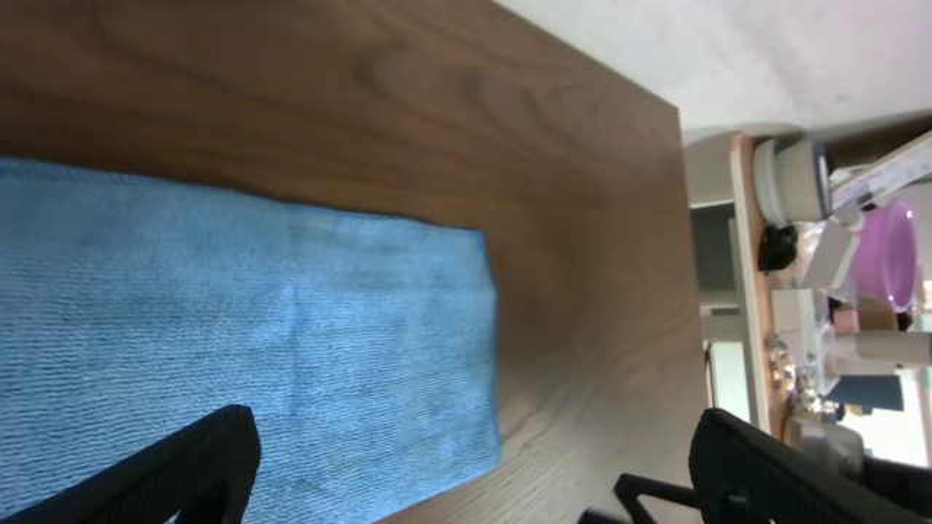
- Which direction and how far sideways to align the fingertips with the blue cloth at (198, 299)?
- 117 millimeters to the left
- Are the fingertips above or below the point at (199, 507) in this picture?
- above
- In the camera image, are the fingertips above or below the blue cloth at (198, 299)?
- below
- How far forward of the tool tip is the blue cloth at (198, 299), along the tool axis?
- 105 millimeters
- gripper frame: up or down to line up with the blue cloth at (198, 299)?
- down
